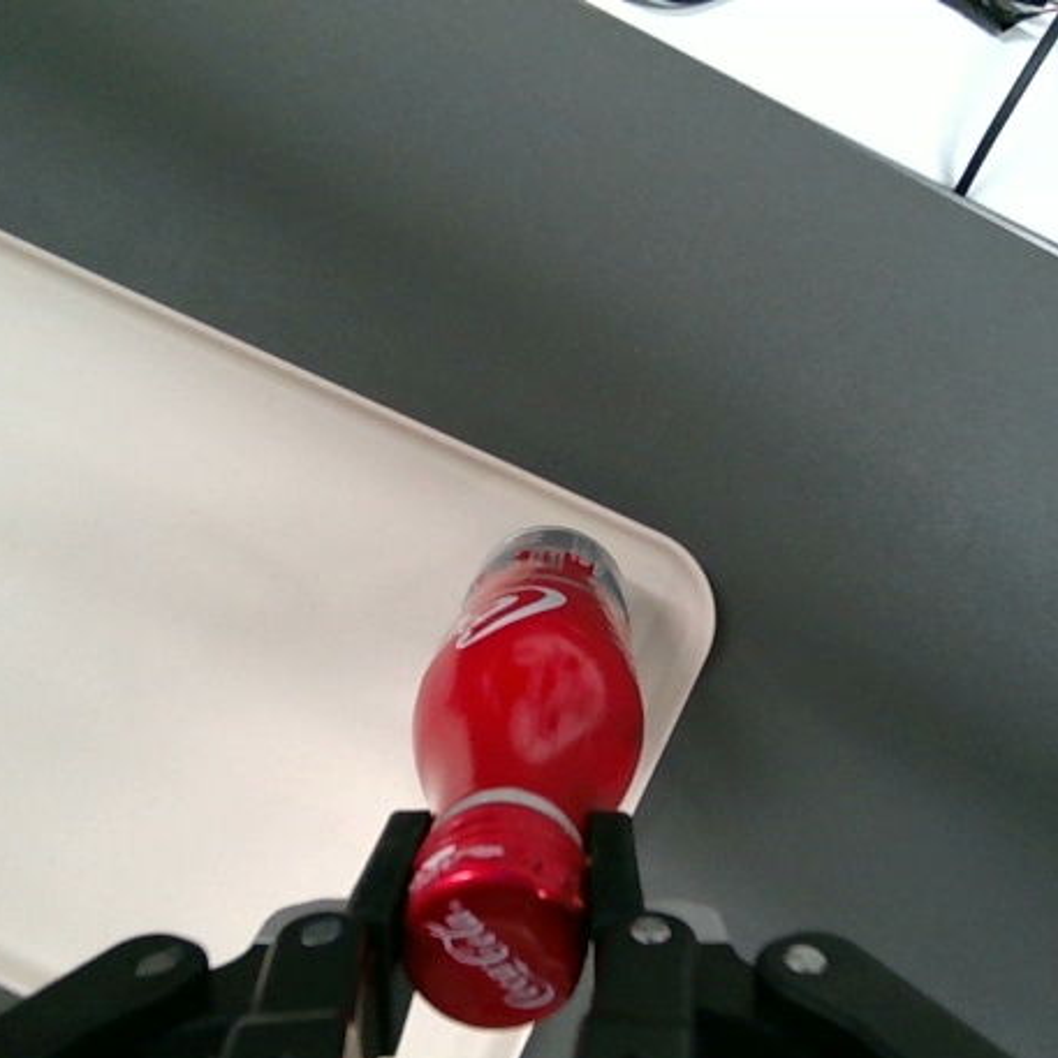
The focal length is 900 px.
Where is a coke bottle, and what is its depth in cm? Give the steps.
Pixel: (524, 702)
Edge pixels: (419, 773), (630, 783)
Apparent span = sqrt((630 - 419)^2 + (783 - 773)^2) = 211 px
Real span: about 4.0 cm
Depth = focal length * real span / apparent span = 900 * 4.0 / 211 = 17.1 cm
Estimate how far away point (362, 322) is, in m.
0.35
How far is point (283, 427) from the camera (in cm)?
34.9
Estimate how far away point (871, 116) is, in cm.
35.3
